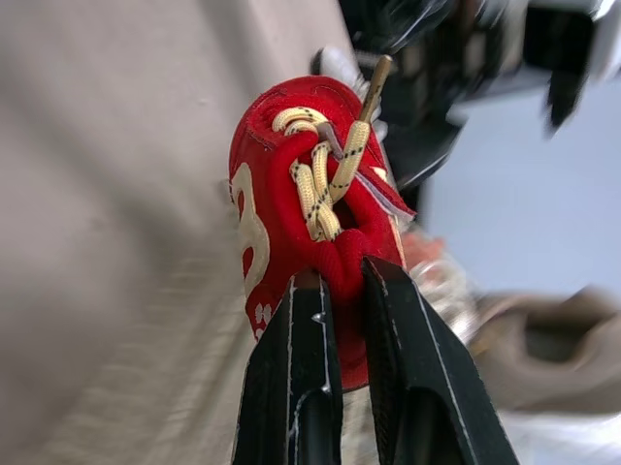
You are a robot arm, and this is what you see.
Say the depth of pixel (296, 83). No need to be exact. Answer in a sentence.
From the viewpoint of this photo, pixel (296, 83) is 150 millimetres away.
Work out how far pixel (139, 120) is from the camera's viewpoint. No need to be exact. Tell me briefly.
Judging by eye, pixel (139, 120) is 251 millimetres from the camera.
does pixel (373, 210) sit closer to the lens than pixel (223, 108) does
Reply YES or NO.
YES
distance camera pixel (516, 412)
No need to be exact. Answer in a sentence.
The estimated depth of pixel (516, 412) from the camera is 253 millimetres.
